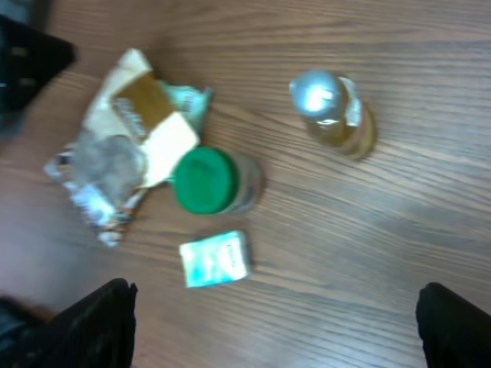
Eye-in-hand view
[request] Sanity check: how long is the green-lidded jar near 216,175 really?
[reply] It comes to about 9.6 cm.
